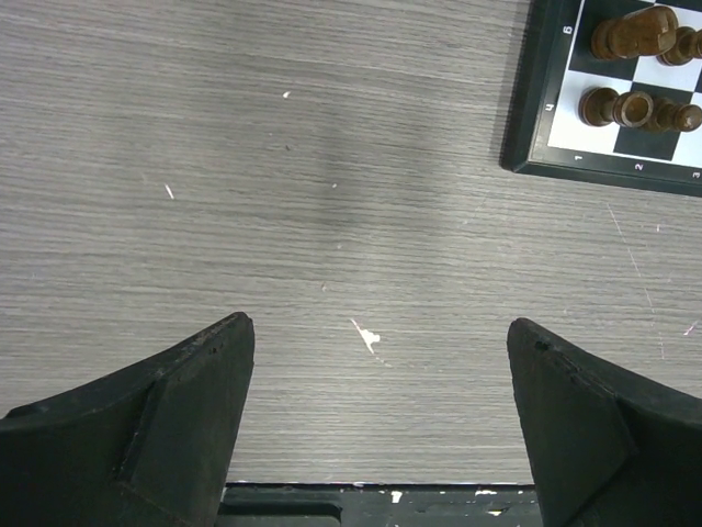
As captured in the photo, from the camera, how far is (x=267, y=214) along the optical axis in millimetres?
229

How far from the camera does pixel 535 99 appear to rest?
0.202 metres

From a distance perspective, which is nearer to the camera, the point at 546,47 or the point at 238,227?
the point at 546,47

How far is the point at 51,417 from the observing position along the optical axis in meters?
0.068

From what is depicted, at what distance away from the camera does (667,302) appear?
0.845ft

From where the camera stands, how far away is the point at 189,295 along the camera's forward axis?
240 mm

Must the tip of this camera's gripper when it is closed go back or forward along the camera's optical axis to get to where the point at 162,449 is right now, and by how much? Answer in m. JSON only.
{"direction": "back", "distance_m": 0.057}

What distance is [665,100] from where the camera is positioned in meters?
0.197

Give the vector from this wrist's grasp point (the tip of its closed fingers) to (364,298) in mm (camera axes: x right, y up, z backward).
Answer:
(-2, 1, -97)

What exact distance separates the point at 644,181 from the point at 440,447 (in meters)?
0.185

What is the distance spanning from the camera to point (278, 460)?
0.907 ft

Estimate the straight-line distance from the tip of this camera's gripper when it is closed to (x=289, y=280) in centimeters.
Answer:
10.0

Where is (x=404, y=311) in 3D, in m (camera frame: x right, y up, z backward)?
(0.029, -0.025, -0.250)

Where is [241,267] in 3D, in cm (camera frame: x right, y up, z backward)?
(-5.3, -0.2, -23.7)

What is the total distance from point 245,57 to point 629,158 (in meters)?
0.180

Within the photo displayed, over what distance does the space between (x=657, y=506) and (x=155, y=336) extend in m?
0.232

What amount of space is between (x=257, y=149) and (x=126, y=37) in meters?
0.067

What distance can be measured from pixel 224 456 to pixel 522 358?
8.3 centimetres

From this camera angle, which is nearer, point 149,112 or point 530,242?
point 149,112

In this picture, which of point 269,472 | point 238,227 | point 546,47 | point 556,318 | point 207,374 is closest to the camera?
point 207,374

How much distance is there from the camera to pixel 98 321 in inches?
9.52

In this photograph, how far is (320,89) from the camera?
0.695 ft

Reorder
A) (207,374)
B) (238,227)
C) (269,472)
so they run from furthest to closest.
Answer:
(269,472) > (238,227) > (207,374)

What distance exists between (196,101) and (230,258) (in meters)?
0.073

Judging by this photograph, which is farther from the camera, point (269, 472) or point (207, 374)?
point (269, 472)

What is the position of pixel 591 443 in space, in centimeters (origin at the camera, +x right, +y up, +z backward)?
(4.4, -3.3, -8.3)

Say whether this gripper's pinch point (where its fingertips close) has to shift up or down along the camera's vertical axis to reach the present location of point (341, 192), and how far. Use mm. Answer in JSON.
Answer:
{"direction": "up", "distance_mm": 52}
